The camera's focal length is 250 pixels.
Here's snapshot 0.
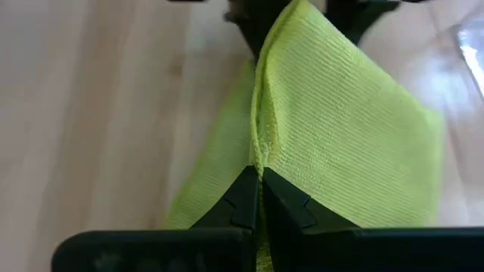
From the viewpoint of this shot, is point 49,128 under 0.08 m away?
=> no
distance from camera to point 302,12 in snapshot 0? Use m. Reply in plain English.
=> 0.124 m from the camera.
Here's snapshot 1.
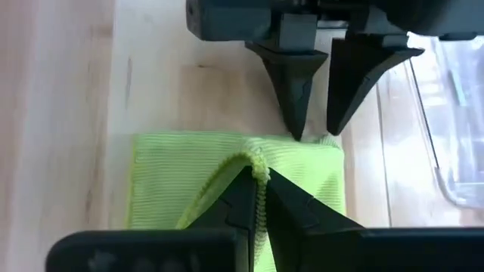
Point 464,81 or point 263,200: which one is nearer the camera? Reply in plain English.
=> The nearer one is point 263,200.
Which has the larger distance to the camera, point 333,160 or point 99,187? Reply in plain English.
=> The more distant is point 333,160.
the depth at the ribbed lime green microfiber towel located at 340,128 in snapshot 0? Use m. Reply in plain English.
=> Looks like 0.139 m.
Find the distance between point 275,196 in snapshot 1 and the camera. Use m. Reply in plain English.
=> Around 0.083 m.
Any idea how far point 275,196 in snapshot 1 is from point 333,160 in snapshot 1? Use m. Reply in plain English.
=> 0.117 m or so.
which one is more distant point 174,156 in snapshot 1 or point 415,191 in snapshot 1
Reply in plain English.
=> Point 415,191 in snapshot 1 is the more distant one.
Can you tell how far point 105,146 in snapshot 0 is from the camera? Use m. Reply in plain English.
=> Its depth is about 0.159 m.
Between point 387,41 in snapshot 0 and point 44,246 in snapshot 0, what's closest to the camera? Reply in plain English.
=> Point 44,246 in snapshot 0, by the look of it.
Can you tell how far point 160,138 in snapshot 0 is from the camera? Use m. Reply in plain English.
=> Roughly 0.166 m.
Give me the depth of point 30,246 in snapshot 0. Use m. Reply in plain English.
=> Roughly 0.137 m.
